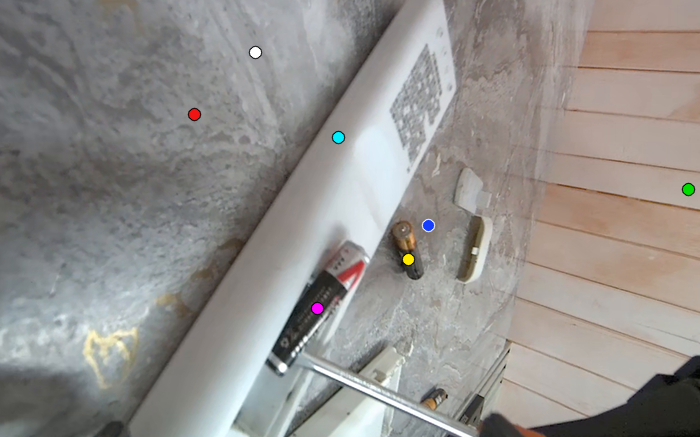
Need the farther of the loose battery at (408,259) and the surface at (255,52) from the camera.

loose battery at (408,259)

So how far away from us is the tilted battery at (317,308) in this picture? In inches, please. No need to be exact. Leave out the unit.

5

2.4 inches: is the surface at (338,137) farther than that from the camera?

yep

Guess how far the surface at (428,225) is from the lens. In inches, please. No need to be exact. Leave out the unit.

10

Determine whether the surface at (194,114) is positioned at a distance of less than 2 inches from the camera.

nope

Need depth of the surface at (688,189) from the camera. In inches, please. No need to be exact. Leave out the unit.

27

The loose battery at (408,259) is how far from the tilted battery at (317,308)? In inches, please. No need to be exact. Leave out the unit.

4

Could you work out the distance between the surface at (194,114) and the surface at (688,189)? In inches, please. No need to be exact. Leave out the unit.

31

